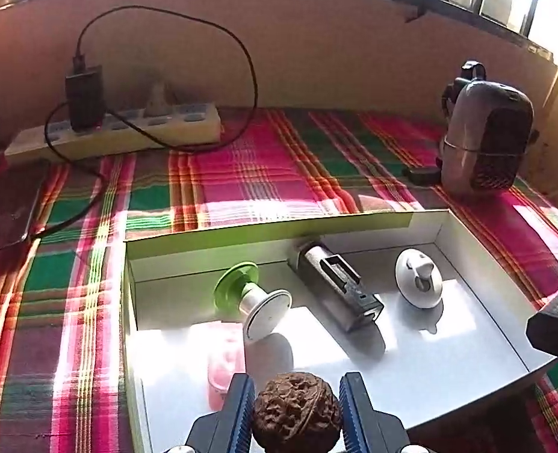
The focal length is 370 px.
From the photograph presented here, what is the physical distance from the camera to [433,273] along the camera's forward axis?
0.773ft

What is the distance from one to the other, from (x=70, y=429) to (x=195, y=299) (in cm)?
10.9

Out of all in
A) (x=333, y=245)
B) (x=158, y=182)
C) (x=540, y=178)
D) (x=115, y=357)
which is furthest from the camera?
(x=540, y=178)

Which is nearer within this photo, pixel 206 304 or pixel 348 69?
pixel 206 304

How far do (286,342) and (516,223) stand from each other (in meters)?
0.315

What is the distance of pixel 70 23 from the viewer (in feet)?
1.240

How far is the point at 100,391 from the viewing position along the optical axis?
0.542ft

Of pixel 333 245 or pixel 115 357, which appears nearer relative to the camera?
pixel 115 357

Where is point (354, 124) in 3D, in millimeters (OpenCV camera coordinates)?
(106, -149, 515)

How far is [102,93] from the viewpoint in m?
0.377

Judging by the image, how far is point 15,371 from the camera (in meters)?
0.165

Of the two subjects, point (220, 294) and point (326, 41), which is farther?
point (326, 41)

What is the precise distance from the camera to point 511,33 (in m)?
0.518

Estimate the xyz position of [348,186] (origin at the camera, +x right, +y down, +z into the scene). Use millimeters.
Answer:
(68, -40, 362)

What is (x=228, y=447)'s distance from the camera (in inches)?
2.91

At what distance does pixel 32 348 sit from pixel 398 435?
209mm

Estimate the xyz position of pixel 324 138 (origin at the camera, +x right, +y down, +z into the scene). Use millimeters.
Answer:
(56, -112, 458)

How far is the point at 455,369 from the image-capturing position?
7.73 inches

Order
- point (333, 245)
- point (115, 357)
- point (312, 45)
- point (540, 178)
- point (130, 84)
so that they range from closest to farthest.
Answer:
point (115, 357) → point (333, 245) → point (130, 84) → point (312, 45) → point (540, 178)

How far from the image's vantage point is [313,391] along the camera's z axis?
10.2cm

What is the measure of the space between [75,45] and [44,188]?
224 millimetres

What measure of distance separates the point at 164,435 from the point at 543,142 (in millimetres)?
861

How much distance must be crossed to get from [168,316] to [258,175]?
18.7cm
